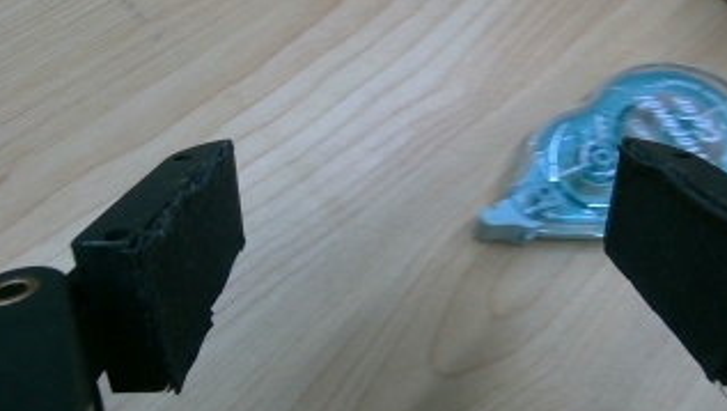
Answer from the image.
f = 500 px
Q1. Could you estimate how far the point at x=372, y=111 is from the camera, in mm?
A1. 163 millimetres

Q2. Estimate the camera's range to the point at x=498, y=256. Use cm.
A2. 13.9 centimetres

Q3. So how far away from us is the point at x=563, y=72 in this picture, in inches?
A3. 6.5 inches

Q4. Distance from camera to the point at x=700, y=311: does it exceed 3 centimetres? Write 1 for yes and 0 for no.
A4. 1

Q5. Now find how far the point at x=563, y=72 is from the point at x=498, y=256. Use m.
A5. 0.072 metres

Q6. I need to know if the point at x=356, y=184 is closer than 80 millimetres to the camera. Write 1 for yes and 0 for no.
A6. 0

